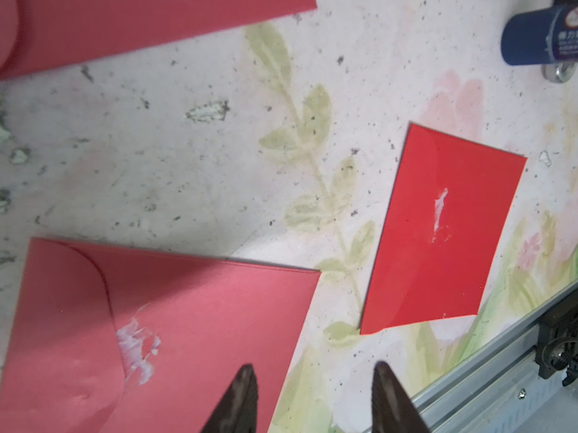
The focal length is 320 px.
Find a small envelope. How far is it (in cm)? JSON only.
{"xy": [442, 231], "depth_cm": 19.1}
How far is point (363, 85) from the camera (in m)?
0.140
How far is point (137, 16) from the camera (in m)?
0.096
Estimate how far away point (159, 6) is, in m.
0.098
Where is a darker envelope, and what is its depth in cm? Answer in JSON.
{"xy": [142, 343], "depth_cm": 12.3}
